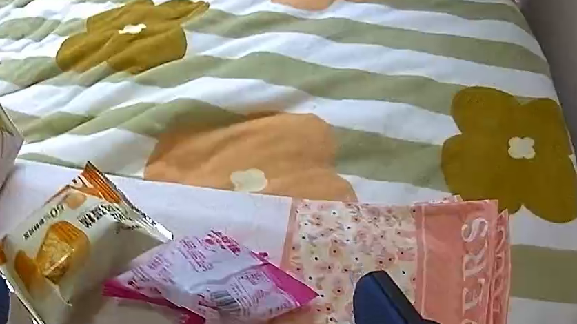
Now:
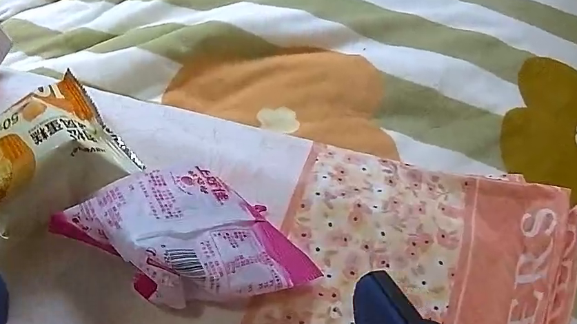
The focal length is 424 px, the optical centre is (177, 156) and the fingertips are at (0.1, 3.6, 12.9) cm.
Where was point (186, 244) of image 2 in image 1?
[222, 287]
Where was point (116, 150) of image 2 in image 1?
[148, 225]
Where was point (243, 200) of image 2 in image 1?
[250, 250]
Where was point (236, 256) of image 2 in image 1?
[257, 291]
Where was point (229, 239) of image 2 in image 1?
[249, 279]
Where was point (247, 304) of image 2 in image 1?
out of view
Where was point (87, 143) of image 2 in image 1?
[127, 223]
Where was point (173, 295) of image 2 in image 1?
out of view
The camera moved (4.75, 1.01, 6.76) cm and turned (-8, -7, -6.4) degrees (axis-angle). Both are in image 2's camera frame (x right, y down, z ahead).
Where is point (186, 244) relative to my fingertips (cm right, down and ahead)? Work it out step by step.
Match in image 1: (222, 287)
Lens distortion: small
Corrected for the turn = (222, 287) rotated by (8, 7, 6.4) degrees = (261, 233)
Shift in x = 261 − 186 = 75 px
Pixels from centre = 261 − 177 = 84 px
Depth = (focal length × move right − pixels from centre × move ahead) / shift = (424 × 4.75 − 84 × 6.76) / 75 = (2014 − 567.84) / 75 = 1446.16 / 75 = 19.3 cm
Right of the camera = (x − centre x) × depth / focal length = (186 − 177) × 19.3 / 424 = 0.4 cm
Down from the camera = (y − centre y) × depth / focal length = (244 − 156) × 19.3 / 424 = 4.0 cm
From the fingertips = (right, down, depth) − fingertips = (0.4, 4.0, 19.3) − (0.1, 3.6, 12.9) = (0.3, 0.4, 6.4) cm
Between the fingers? no
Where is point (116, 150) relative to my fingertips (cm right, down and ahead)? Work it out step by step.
Match in image 1: (148, 225)
Lens distortion: small
Corrected for the turn = (148, 225) rotated by (8, 7, 6.4) degrees = (196, 164)
Shift in x = 196 − 116 = 80 px
Pixels from centre = 196 − 177 = 19 px
Depth = (focal length × move right − pixels from centre × move ahead) / shift = (424 × 4.75 − 19 × 6.76) / 80 = (2014 − 128.44) / 80 = 1885.56 / 80 = 23.6 cm
Right of the camera = (x − centre x) × depth / focal length = (116 − 177) × 23.6 / 424 = -3.4 cm
Down from the camera = (y − centre y) × depth / focal length = (150 − 156) × 23.6 / 424 = -0.3 cm
From the fingertips = (right, down, depth) − fingertips = (-3.4, -0.3, 23.6) − (0.1, 3.6, 12.9) = (-3.5, -3.9, 10.7) cm
Between the fingers? no
